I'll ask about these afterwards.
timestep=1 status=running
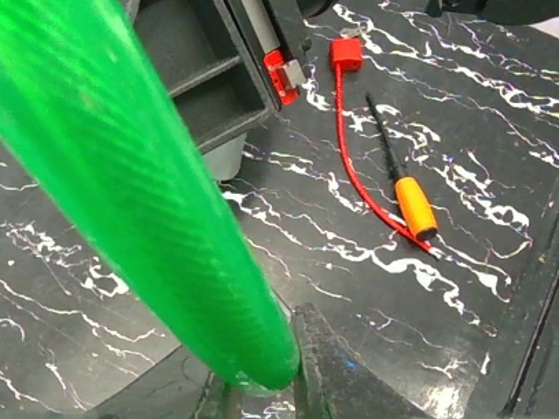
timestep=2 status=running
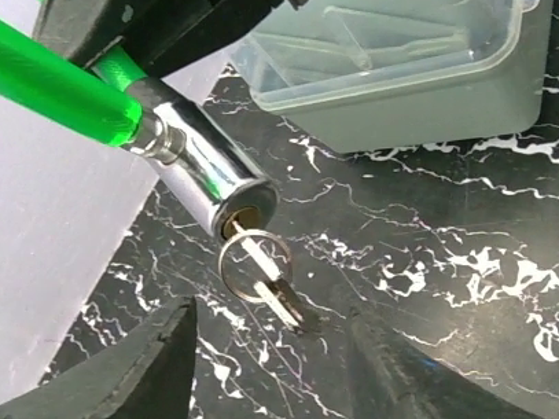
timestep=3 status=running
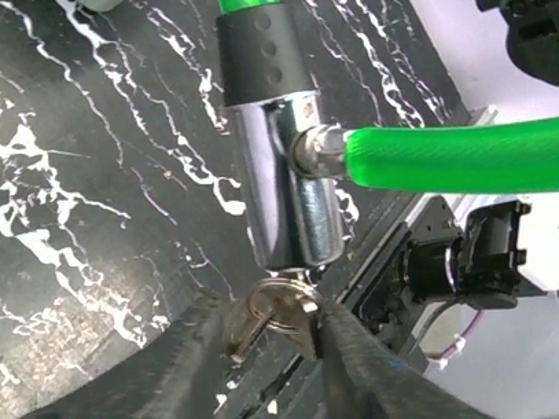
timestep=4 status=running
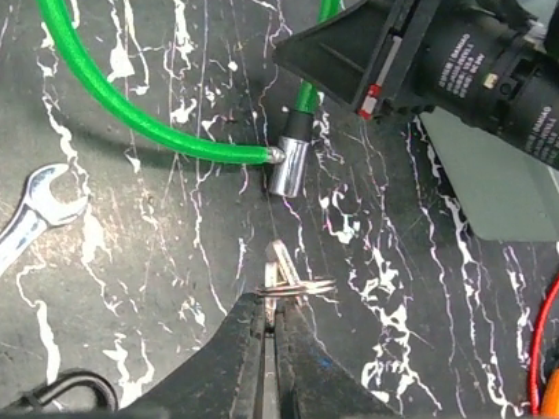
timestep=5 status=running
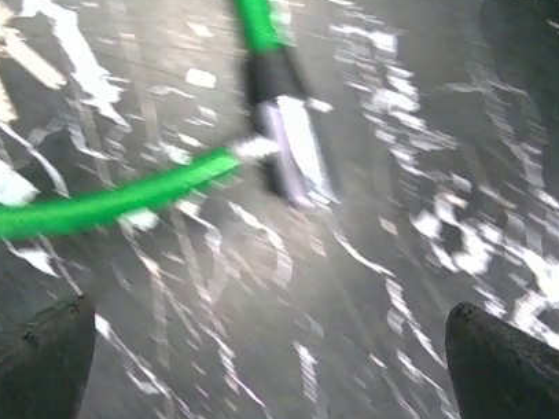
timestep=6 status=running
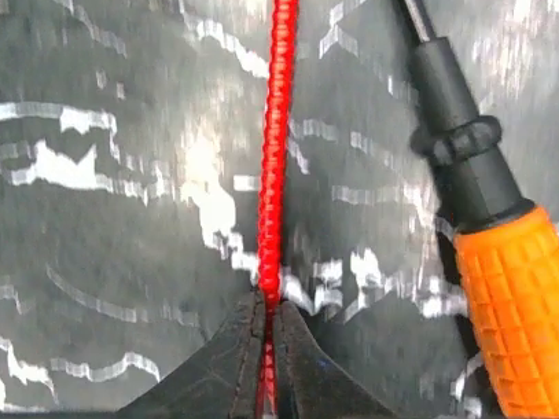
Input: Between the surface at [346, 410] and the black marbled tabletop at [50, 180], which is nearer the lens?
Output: the surface at [346, 410]
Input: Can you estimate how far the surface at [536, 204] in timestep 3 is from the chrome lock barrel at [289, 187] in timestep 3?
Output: 17.6 inches
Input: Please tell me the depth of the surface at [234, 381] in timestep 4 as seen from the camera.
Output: 3.5 inches
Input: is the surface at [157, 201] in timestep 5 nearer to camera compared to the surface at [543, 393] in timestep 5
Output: no
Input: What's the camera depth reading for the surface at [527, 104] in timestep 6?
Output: 5.5 inches
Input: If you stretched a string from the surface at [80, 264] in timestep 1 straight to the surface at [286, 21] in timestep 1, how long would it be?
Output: 15.2 inches
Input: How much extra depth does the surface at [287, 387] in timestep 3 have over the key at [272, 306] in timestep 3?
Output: 14.3 inches
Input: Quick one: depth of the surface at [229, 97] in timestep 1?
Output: 8.8 inches
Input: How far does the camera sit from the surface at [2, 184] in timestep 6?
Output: 5.9 inches
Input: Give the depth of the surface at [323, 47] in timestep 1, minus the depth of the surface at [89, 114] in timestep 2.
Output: 22.2 inches
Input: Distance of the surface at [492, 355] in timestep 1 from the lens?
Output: 20.8 inches
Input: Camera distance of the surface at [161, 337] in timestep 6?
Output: 6.0 inches
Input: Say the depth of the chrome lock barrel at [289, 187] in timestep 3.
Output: 5.1 inches
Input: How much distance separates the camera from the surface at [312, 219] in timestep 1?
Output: 22.8 inches
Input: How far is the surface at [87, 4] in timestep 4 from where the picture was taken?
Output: 14.3 inches
